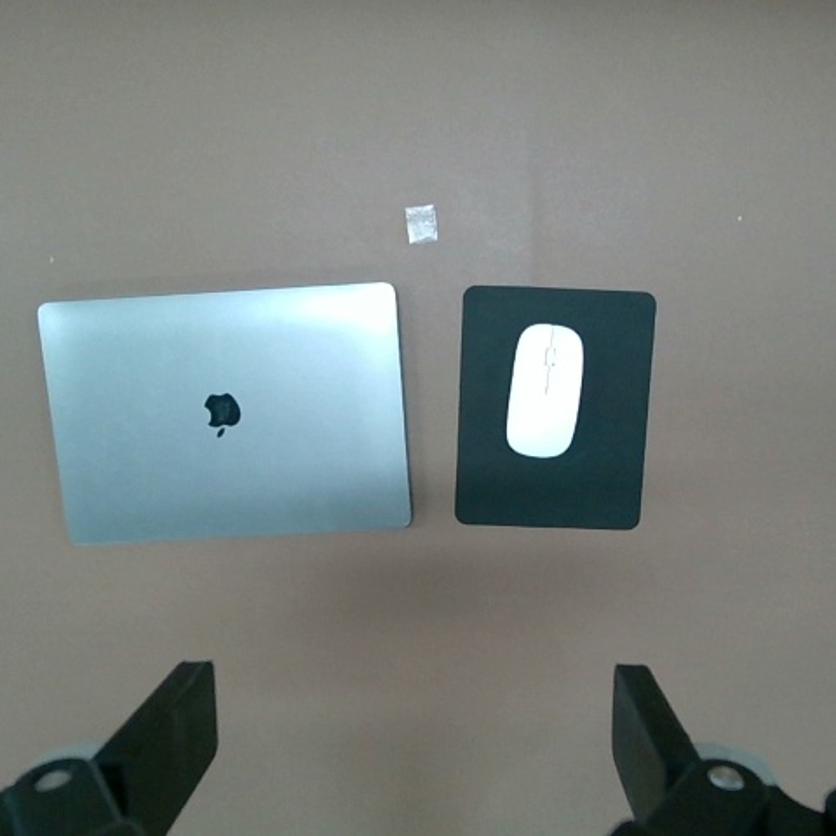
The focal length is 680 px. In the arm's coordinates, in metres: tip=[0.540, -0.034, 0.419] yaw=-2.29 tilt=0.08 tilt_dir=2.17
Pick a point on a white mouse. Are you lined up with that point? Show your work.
White mouse: at (547, 373)
Going straight down, the gripper lands at: (455, 417)
Offset right in the picture ≈ 0.079 m
Offset up in the picture ≈ 0.036 m
Picture right, in the arm's axes = (cos(yaw), sin(yaw)) = (cos(-2.29), sin(-2.29)) = (-0.659, -0.752)
Picture up, in the arm's axes = (-sin(yaw), cos(yaw)) = (0.752, -0.659)
Move = offset right × picture right + offset up × picture up = 0.079 × (-0.659, -0.752) + 0.036 × (0.752, -0.659) = (-0.025, -0.083) m
New position = tip + move = (0.540, -0.034) + (-0.025, -0.083) = (0.515, -0.117) m
Distance to move = √((-0.025)² + (-0.083)²) = 0.087 m
Lined up (within 0.02 m)? 0.087 ≥ 0.02, so no
